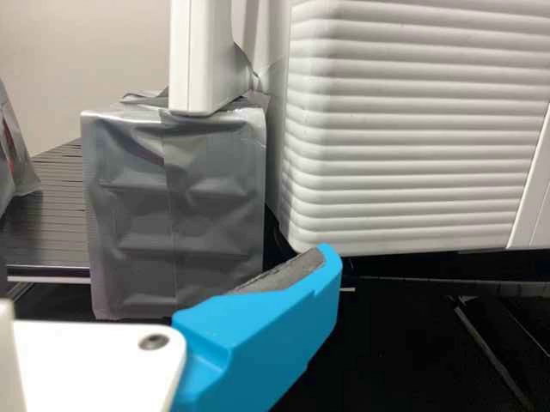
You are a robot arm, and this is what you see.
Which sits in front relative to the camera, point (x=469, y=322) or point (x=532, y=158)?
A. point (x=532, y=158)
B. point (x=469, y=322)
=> A. point (x=532, y=158)
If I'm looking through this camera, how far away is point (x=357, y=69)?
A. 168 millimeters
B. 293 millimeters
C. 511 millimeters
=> A. 168 millimeters
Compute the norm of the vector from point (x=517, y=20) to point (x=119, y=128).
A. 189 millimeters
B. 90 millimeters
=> A. 189 millimeters
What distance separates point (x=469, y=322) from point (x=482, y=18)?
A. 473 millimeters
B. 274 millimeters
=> A. 473 millimeters
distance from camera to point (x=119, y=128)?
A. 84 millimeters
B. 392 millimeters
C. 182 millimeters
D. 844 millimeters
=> C. 182 millimeters
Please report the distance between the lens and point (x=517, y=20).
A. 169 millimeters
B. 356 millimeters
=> A. 169 millimeters
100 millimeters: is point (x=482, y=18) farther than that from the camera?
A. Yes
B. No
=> A. Yes
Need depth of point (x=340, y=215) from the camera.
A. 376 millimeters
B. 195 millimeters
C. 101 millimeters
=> B. 195 millimeters
